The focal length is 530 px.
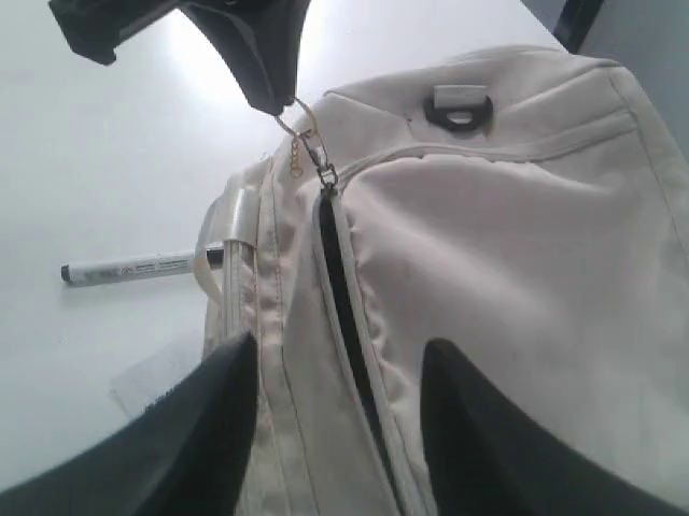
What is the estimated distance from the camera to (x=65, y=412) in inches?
14.23

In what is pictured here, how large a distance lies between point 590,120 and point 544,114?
0.029 m

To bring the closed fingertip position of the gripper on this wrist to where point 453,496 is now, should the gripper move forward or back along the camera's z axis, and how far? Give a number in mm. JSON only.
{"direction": "back", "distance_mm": 33}

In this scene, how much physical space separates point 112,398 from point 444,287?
0.243 meters

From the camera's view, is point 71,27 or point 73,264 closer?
point 71,27

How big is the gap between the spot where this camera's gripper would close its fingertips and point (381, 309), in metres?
0.166

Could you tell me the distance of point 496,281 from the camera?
0.997ft

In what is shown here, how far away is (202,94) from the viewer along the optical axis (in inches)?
23.19

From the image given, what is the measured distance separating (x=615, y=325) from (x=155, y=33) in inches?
23.70

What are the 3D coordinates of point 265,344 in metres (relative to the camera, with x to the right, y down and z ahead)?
(-0.041, 0.057, 0.277)

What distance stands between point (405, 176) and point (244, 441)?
246 mm

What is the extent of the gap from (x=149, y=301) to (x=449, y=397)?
0.370 meters

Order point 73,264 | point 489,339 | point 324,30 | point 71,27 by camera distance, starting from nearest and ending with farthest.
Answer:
1. point 71,27
2. point 489,339
3. point 73,264
4. point 324,30

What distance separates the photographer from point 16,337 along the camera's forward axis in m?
0.393

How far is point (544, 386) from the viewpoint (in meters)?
0.272

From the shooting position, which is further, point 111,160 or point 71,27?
point 111,160

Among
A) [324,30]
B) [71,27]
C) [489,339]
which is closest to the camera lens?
[71,27]

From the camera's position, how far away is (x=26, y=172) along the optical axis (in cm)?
49.5

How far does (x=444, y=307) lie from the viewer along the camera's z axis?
0.287 metres

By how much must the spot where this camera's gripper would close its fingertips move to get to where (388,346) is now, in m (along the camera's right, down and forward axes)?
(0.024, 0.026, 0.153)

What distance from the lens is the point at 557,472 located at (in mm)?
69

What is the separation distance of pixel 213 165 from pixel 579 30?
104.7 cm

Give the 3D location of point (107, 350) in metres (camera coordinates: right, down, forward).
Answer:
(-0.172, 0.085, 0.391)

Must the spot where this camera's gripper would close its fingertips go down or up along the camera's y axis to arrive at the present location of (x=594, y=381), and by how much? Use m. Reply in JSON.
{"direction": "down", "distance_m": 0.044}

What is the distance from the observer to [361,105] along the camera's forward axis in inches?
13.83

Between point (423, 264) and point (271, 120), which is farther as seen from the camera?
point (271, 120)

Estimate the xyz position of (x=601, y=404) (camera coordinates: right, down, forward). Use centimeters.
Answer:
(13.0, 8.6, 27.0)
